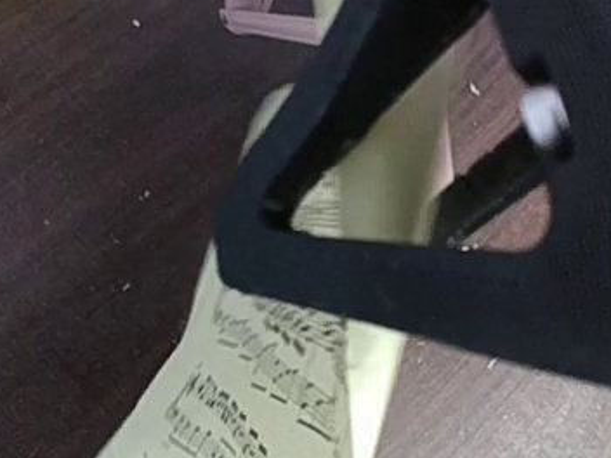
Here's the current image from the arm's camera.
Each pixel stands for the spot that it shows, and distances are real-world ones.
Q: Straight-line distance, point (0, 108) to point (535, 446)?
A: Roughly 0.342 meters.
Q: Can you tell me whether point (535, 446) or point (266, 77) is closer to the camera?
A: point (535, 446)
Q: Point (190, 44) vs point (403, 19): how much deeper into the scene is the first?
A: Around 0.257 meters, I think.
